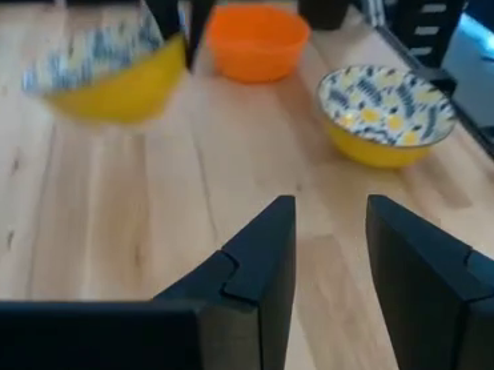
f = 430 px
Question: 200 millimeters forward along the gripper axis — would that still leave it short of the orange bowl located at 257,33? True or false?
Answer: true

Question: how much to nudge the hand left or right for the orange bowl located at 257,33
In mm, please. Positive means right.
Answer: -57

